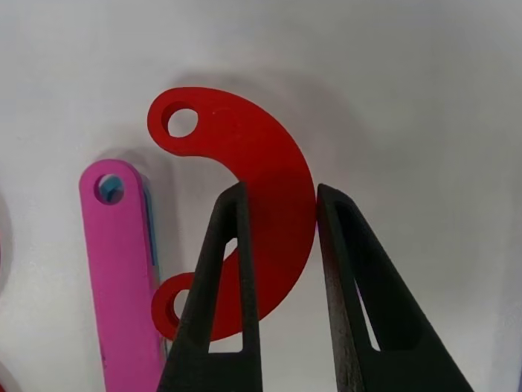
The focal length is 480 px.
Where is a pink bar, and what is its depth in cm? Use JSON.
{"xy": [114, 221], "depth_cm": 15.3}
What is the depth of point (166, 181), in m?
0.16
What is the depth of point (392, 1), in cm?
14.4
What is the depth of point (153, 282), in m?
0.16
